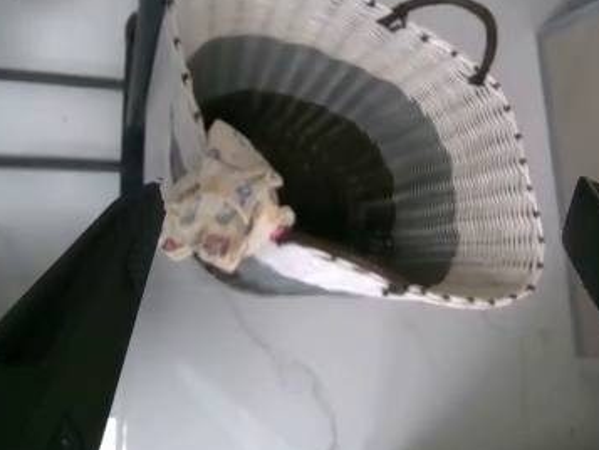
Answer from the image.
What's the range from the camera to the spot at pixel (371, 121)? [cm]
Around 87.6 cm.
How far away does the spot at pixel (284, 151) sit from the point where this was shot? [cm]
Close to 96.1 cm.
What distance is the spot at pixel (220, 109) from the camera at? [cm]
Roughly 85.8 cm from the viewpoint.
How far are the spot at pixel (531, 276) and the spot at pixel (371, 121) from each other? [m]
About 0.356 m, straight-line.
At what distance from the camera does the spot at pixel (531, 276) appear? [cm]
Estimated at 66.7 cm.
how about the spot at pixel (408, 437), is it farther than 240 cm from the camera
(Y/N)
N
